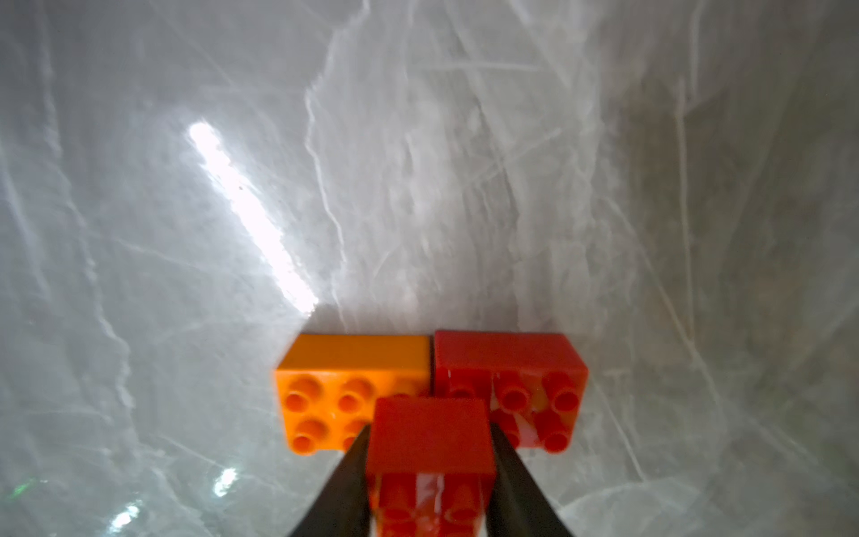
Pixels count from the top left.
Q1. Looking at the wrist feed, should the fingers be moved up or down to point at the orange brick @ column 335, row 373?
A1. Up

Q2. In the left-right direction, how far is the orange brick @ column 335, row 373 from the fingers?
A2. 29mm left

Q3. The orange brick @ column 335, row 373 — depth?
A3. 94mm

